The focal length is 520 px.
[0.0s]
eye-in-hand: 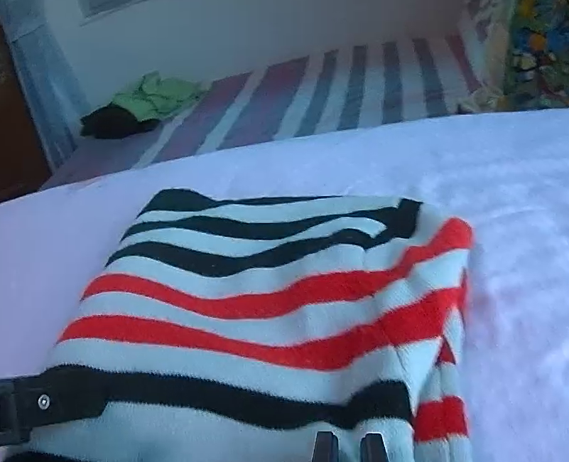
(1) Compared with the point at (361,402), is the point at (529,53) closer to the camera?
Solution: No
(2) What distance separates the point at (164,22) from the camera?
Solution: 180.7 centimeters, roughly.
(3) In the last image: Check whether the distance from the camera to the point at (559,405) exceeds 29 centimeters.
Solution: No
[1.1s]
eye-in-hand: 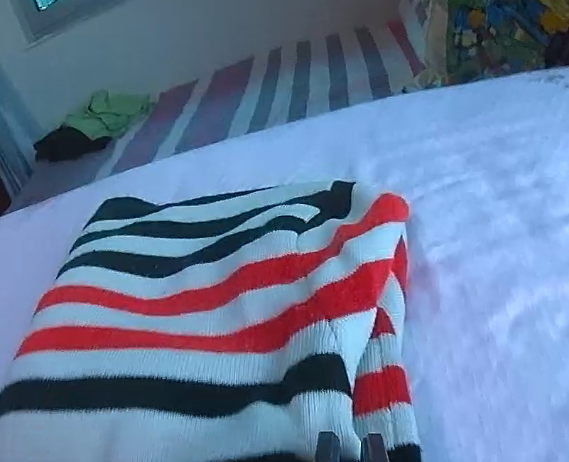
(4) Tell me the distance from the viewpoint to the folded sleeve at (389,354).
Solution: It's about 20.9 centimeters away.
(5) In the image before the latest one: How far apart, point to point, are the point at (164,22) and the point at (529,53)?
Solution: Approximately 128.6 centimeters.
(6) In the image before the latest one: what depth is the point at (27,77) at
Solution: Roughly 181.5 centimeters from the viewpoint.
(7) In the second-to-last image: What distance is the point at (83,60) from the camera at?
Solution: It's 191.0 centimeters away.
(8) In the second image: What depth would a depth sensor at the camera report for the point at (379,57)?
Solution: Around 140.1 centimeters.
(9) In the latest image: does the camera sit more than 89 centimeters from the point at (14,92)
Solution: Yes
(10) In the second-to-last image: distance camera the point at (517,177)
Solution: It's about 35.3 centimeters away.
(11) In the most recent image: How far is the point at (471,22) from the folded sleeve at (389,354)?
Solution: Around 108.4 centimeters, point to point.
